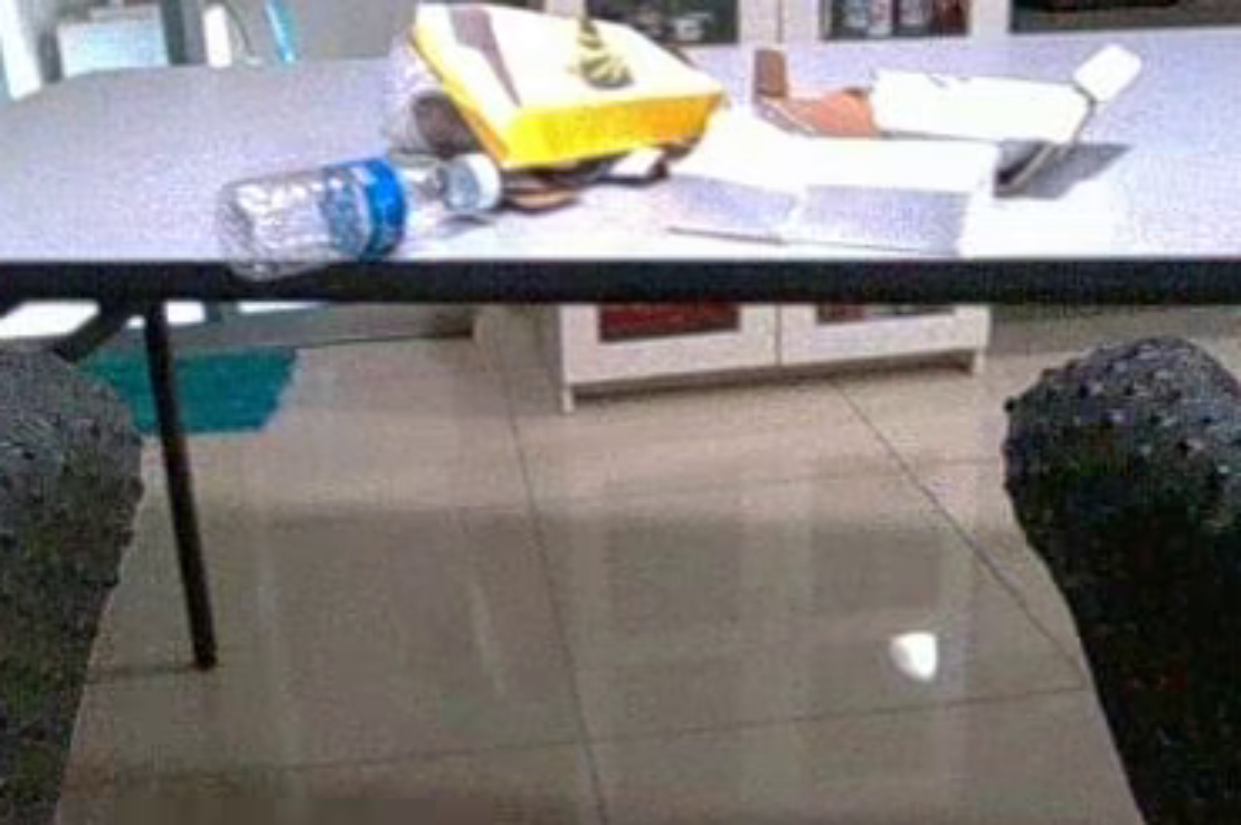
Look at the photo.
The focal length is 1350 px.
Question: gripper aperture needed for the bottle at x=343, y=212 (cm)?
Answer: 4.8 centimetres.

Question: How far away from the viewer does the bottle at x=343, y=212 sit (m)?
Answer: 0.631 metres.

